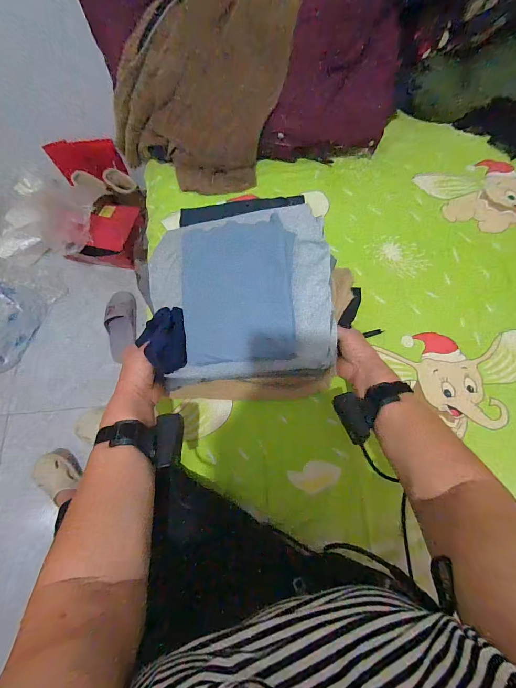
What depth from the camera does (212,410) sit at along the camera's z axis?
0.543 meters

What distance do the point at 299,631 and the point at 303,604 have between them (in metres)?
0.032

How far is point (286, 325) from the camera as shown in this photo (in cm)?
42.4

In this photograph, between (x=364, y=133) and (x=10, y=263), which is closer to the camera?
(x=364, y=133)

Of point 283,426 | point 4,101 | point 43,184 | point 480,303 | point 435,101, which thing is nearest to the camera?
point 283,426

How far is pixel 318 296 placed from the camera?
1.387 feet

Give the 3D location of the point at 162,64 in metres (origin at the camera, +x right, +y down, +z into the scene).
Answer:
(-0.201, -0.586, 0.646)

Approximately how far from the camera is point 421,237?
0.657m

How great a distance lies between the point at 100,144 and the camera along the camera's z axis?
1281 millimetres

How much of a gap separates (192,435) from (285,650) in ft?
1.091

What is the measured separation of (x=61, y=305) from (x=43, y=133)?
0.629 metres

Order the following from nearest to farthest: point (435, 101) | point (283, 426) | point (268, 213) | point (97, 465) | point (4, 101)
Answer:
1. point (97, 465)
2. point (268, 213)
3. point (283, 426)
4. point (435, 101)
5. point (4, 101)

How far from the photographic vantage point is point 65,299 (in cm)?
123.9

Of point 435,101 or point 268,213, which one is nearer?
point 268,213

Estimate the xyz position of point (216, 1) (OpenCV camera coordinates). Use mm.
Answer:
(-79, -662, 594)

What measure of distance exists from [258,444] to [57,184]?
4.345 feet

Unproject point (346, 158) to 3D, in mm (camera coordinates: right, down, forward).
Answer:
(214, -446, 740)

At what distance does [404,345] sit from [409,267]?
174 mm

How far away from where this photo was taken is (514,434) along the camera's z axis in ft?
1.786

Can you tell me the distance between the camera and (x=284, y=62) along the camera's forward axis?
0.656 m

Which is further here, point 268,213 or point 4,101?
point 4,101

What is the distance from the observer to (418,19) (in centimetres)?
68.6

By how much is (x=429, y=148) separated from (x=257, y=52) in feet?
1.486
